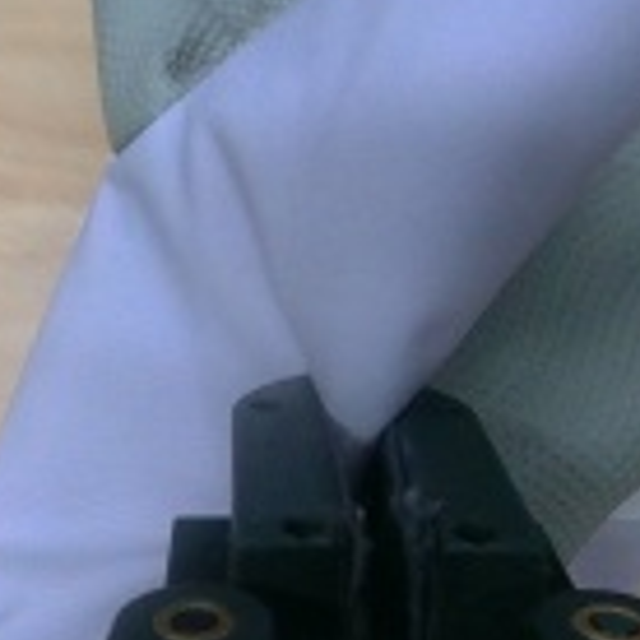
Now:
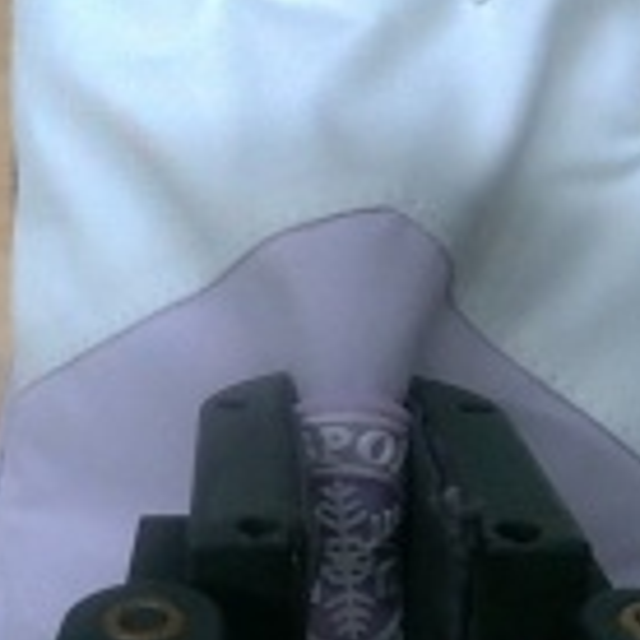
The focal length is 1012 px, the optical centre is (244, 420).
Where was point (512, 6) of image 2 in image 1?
out of view
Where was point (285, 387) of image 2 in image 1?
moved
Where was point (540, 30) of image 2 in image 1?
out of view
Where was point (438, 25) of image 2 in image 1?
out of view
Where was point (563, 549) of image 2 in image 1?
on the gripper
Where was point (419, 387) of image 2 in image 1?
moved
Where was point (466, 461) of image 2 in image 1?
on the gripper
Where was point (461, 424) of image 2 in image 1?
on the gripper
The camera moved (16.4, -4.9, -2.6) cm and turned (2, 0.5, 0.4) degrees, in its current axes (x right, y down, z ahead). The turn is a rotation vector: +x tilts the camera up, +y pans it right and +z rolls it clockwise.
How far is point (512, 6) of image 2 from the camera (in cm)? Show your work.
Same point in image 1: out of view, so can't triangulate
Estimated depth ≈ 9.7 cm
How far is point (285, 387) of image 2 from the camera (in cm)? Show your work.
Same point in image 1: it moved, so can't triangulate
Estimated depth ≈ 9.8 cm
